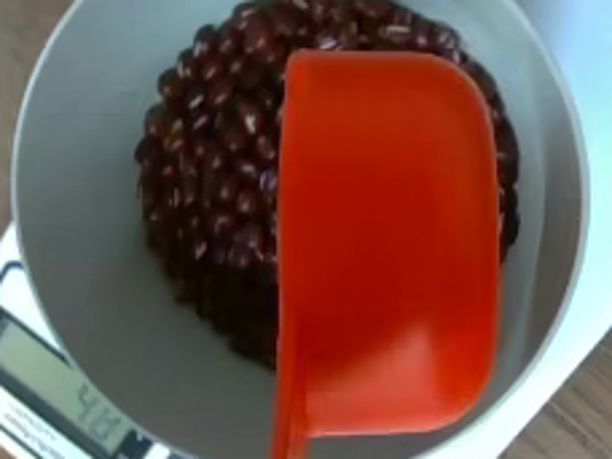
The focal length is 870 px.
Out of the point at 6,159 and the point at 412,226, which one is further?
the point at 6,159

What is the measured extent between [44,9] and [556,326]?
0.189 m

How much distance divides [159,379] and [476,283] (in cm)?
11.1

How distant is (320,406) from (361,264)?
0.019 metres

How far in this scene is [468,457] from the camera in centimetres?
24.4

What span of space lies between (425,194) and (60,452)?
203mm

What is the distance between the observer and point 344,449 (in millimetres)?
188

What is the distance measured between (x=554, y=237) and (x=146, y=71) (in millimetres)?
105

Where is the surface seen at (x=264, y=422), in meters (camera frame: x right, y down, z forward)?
(-0.010, 0.045, 0.204)

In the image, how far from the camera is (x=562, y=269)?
0.171 metres

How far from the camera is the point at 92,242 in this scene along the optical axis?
0.209 metres

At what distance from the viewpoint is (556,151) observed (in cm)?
17.3

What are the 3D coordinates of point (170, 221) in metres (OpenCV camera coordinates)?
(-0.035, -0.002, 0.225)

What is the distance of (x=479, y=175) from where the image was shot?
11.5 cm

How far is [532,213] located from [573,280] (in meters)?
0.024

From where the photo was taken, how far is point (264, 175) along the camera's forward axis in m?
0.216

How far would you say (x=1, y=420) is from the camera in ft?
0.919

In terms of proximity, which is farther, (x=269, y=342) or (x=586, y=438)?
(x=586, y=438)

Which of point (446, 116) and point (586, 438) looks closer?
point (446, 116)

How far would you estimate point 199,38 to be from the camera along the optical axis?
215 mm

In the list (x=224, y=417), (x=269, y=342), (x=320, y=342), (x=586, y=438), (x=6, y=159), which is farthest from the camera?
(x=6, y=159)

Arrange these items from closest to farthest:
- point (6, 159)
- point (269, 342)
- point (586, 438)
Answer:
point (269, 342), point (586, 438), point (6, 159)

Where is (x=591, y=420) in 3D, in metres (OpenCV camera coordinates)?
(0.084, 0.056, 0.257)
